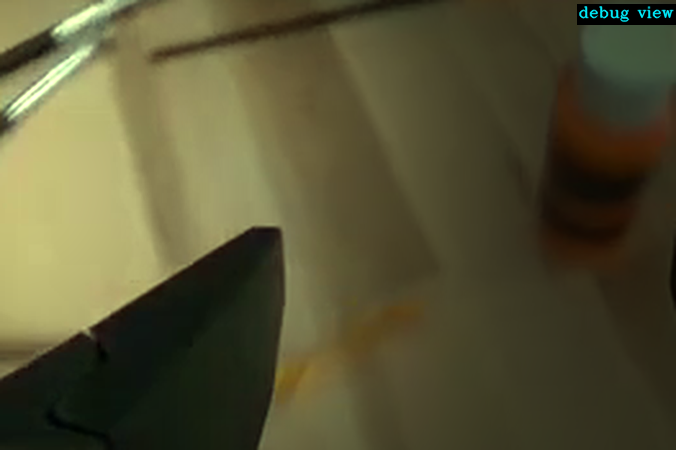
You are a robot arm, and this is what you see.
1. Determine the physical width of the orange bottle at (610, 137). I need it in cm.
The orange bottle at (610, 137): about 3.2 cm.
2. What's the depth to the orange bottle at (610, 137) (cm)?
It's about 22.1 cm away.
